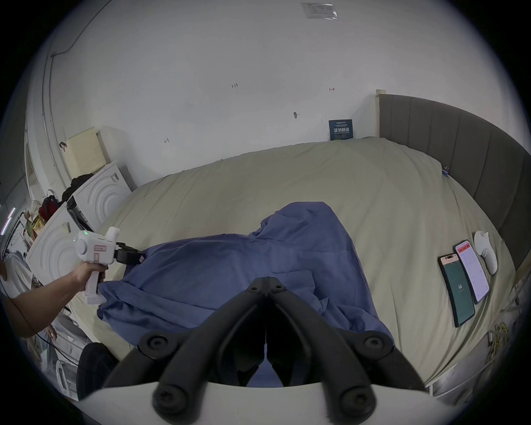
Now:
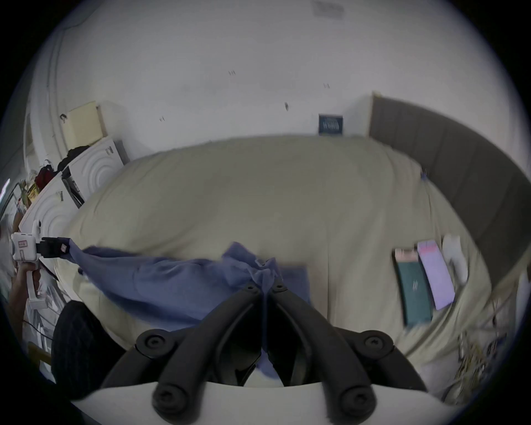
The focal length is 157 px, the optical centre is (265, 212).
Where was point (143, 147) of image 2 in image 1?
[150, 171]
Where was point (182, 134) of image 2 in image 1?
[189, 154]
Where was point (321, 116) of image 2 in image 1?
[331, 121]
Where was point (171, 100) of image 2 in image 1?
[173, 120]
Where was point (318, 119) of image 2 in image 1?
[328, 124]
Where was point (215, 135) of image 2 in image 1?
[224, 152]
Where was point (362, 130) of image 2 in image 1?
[372, 131]
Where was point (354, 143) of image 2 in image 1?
[370, 146]
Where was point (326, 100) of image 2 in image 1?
[333, 105]
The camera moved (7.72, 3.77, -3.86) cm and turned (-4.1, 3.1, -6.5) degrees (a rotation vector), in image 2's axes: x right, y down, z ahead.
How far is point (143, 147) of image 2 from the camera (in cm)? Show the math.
Match in image 1: (150, 171)
Lens distortion: too large to triangulate
Estimated depth ≈ 110.8 cm
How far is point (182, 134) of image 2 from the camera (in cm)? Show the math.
Match in image 1: (189, 154)
Lens distortion: too large to triangulate
Estimated depth ≈ 104.7 cm
